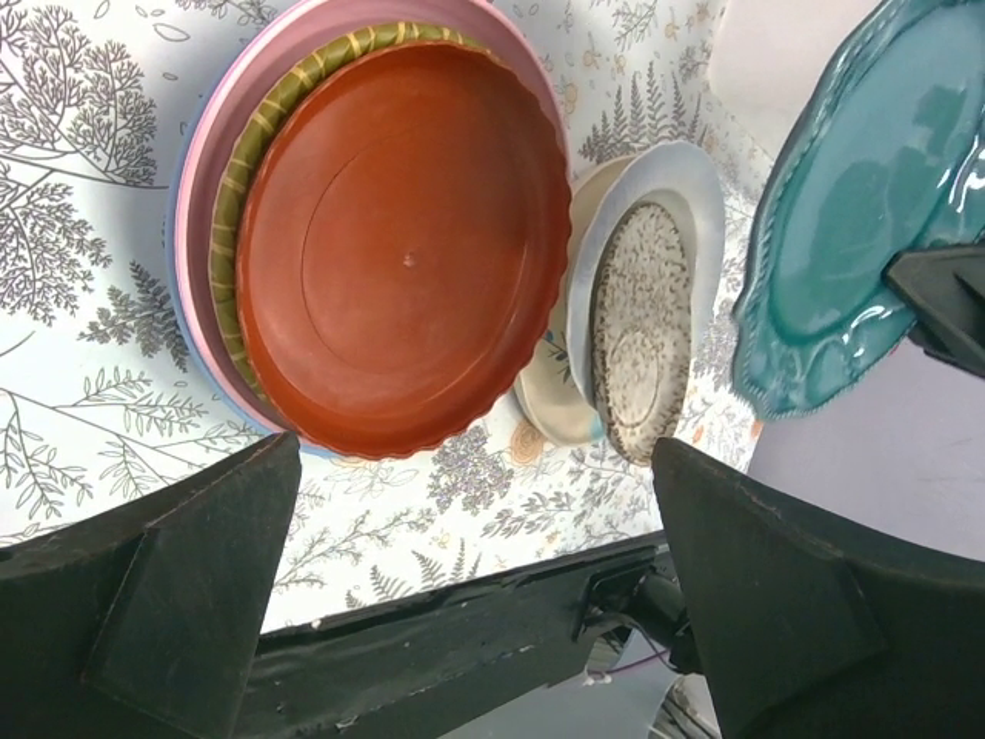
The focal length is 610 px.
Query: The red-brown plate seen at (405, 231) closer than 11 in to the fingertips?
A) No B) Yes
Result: B
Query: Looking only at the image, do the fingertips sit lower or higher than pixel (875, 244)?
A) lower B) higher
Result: A
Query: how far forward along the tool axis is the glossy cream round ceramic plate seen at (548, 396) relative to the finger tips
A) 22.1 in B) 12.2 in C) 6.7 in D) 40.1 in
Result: C
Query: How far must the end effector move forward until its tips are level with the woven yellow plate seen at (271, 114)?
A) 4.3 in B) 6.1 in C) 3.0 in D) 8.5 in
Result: A
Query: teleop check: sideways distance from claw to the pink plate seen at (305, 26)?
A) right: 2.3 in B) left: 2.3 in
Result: B
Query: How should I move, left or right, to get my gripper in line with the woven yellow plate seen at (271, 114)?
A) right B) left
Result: B
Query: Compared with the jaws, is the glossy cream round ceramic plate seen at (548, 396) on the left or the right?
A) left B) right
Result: B
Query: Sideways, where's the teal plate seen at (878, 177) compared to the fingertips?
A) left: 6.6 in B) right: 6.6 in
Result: B
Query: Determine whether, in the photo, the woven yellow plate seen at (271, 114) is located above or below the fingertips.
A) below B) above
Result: B
